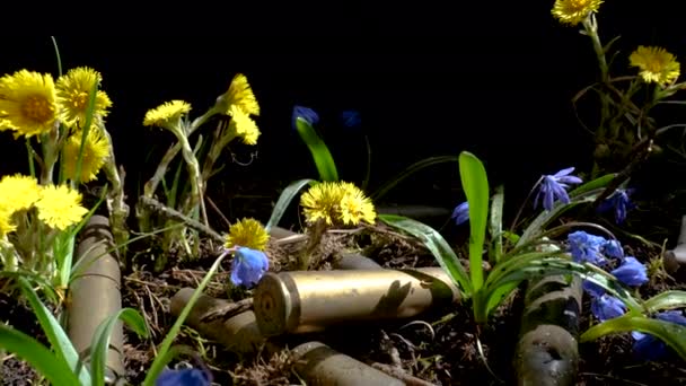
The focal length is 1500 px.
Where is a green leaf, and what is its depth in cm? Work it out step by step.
Pixel: (475, 211)
Opposite edges: (472, 154), (478, 289)
Size in the image = √((478 − 472)² + (289 − 154)²) = 135 px
Actual size ≈ 5.7 cm
Depth = focal length × actual size ÷ size in the image = 1500 × 5.7 ÷ 135 = 63.3 cm
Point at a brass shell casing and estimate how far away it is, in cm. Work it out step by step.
Pixel: (348, 297)
Opposite edges: (255, 306), (456, 286)
Size in the image = √((456 − 255)² + (306 − 286)²) = 202 px
Actual size ≈ 8.3 cm
Depth = focal length × actual size ÷ size in the image = 1500 × 8.3 ÷ 202 = 61.6 cm
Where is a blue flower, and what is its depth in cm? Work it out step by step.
Pixel: (555, 187)
Opposite edges: (535, 207), (573, 170)
Size in the image = √((573 − 535)² + (207 − 170)²) = 53 px
Actual size ≈ 2.3 cm
Depth = focal length × actual size ÷ size in the image = 1500 × 2.3 ÷ 53 = 65.1 cm
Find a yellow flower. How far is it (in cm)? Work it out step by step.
Pixel: (80, 95)
Opposite edges: (79, 121), (81, 67)
Size in the image = √((81 − 79)² + (121 − 67)²) = 54 px
Actual size ≈ 2.2 cm
Depth = focal length × actual size ÷ size in the image = 1500 × 2.2 ÷ 54 = 61.1 cm
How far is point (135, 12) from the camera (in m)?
0.753
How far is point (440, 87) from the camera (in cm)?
81.3
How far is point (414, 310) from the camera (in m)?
0.639
